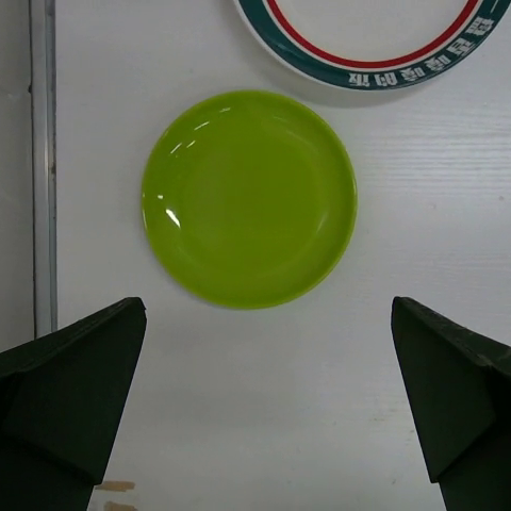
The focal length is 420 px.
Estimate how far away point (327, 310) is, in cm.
30.8
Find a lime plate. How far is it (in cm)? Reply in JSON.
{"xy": [250, 183], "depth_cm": 30.1}
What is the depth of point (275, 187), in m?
0.30
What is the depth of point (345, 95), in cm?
29.8
